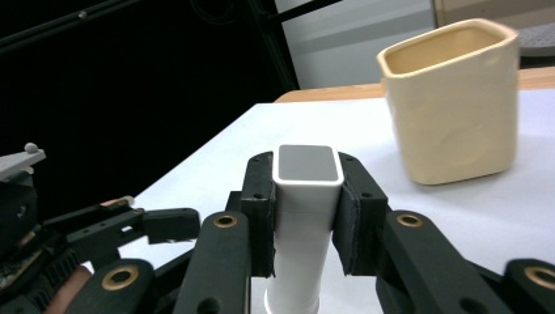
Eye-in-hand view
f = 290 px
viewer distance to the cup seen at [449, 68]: 0.183 meters
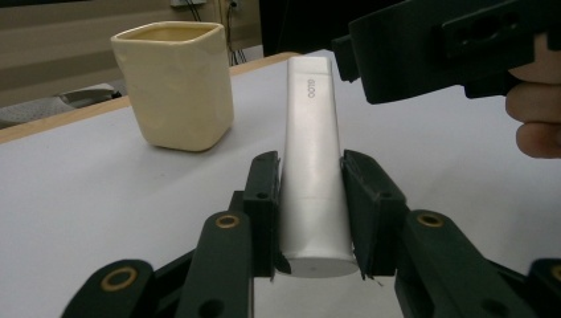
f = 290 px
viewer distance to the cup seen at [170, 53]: 0.230 meters
